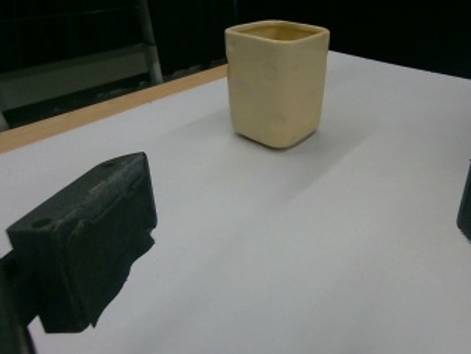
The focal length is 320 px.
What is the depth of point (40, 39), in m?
1.55
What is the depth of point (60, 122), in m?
0.41
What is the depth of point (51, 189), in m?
0.28
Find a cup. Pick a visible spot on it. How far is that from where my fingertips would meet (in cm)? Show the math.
Where the fingertips would meet: pixel (312, 184), depth ≈ 11.2 cm
Cup: pixel (275, 48), depth ≈ 27.7 cm
Forward = object depth − fingertip depth = 27.7 − 11.2 = 16.5 cm
Right of the fingertips ≈ -1.7 cm
Down from the fingertips ≈ -11.4 cm
Distance = √(forward² + right² + down²) = √(16.5² + (-1.7)² + (-11.4)²) = 20.1 cm
